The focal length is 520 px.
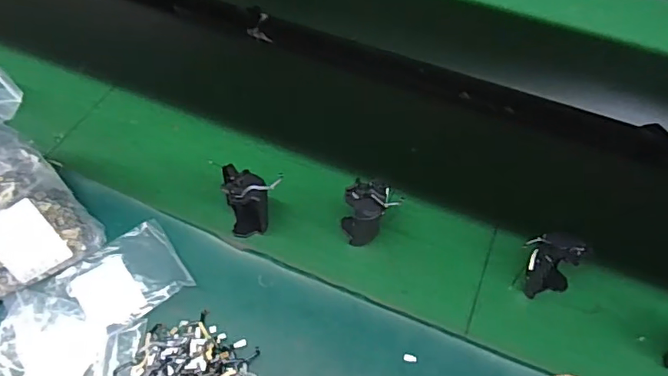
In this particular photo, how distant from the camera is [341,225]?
552 mm

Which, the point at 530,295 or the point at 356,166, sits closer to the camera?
the point at 530,295

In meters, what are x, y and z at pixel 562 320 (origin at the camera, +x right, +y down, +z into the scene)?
(0.221, 0.128, 0.499)

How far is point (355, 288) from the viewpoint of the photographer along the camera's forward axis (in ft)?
1.67

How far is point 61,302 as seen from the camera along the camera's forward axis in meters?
0.49

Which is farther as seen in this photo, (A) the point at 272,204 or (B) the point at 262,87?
(B) the point at 262,87

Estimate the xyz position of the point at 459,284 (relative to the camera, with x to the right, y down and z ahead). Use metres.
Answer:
(0.126, 0.097, 0.517)

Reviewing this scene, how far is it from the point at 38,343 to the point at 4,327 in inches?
1.46

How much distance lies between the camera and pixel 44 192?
1.618ft

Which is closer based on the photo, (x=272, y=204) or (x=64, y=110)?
(x=272, y=204)

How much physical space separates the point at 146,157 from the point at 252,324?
0.24m

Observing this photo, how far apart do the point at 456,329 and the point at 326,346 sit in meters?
0.12

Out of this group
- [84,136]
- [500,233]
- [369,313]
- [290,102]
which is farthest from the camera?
[290,102]

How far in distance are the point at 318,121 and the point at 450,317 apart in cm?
36.4

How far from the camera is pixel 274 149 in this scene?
0.61 metres

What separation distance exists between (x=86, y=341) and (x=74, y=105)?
0.34 meters

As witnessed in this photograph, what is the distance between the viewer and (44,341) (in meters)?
0.46

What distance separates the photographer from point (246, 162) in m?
0.58

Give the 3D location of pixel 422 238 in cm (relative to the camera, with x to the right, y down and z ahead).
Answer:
(9.4, 5.3, 54.6)

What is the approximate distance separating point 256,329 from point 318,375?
0.07 metres

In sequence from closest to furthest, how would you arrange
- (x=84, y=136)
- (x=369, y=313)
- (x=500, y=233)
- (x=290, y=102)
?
1. (x=369, y=313)
2. (x=500, y=233)
3. (x=84, y=136)
4. (x=290, y=102)

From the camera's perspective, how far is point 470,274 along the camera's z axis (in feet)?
1.72

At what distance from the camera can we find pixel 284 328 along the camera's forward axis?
0.48 meters
